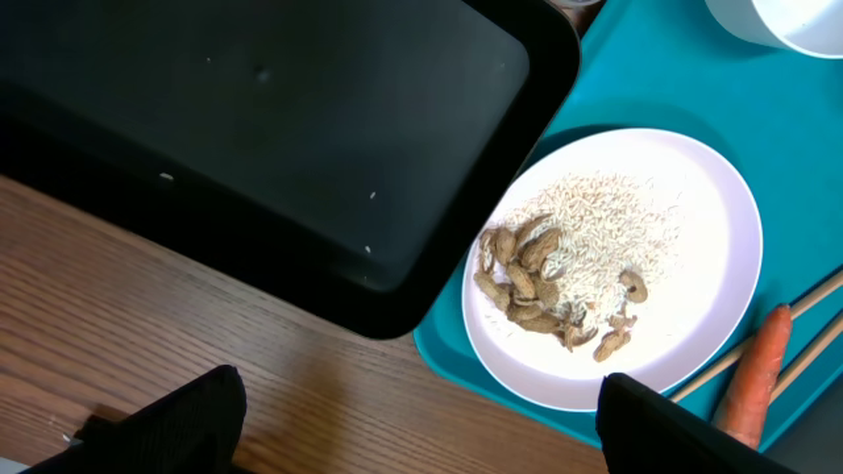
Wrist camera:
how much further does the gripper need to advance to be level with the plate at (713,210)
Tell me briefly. Roughly 173 millimetres ahead of the tips.
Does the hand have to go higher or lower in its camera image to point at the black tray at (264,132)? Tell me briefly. Direction: up.
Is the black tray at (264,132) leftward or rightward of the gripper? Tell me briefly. It's left for the black tray at (264,132).
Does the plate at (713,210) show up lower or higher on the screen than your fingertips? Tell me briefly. The plate at (713,210) is higher in the picture.
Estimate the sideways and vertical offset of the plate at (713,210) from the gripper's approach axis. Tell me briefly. You'd move 179 millimetres right and 27 millimetres down.
